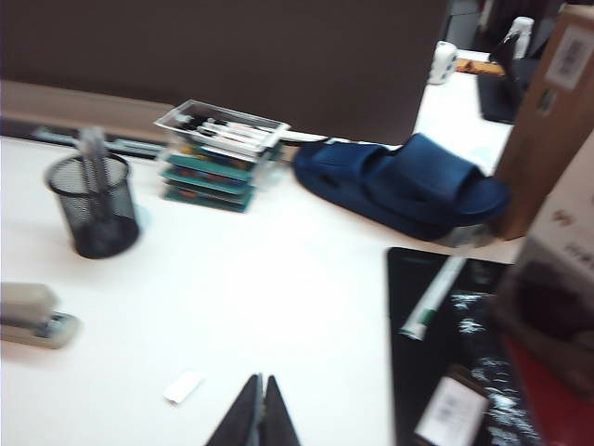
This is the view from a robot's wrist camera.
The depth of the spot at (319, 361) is 43.0 cm.
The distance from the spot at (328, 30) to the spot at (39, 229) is 49.7 cm.
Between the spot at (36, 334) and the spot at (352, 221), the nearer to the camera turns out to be the spot at (36, 334).
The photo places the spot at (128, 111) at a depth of 74.7 cm.
